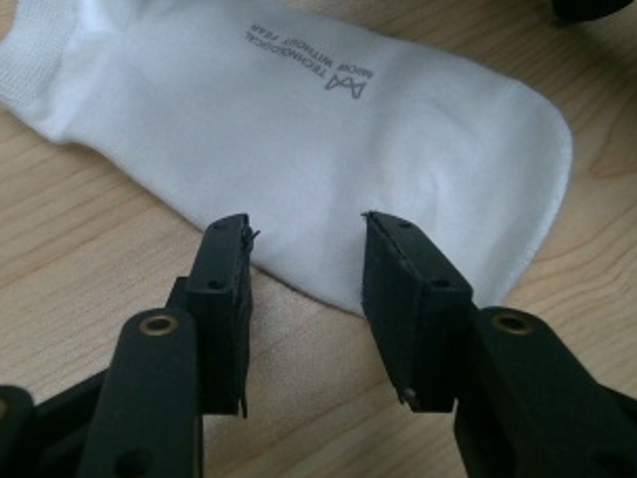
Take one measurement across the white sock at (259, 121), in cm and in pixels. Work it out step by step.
Real size ≈ 16.1 cm
Edges: (16, 16), (539, 243)
Apparent size = √((539 - 16)² + (243 - 16)²) = 570 px
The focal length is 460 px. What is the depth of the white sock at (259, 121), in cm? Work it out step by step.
Distance from the camera = focal length · real size / apparent size = 460 · 16.1 / 570 = 13.0 cm
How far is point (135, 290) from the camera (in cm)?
11.5
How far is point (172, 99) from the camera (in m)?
0.131
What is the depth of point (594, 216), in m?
0.119
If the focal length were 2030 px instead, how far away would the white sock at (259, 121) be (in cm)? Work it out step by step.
Distance from the camera = focal length · real size / apparent size = 2030 · 16.1 / 570 = 57.3 cm
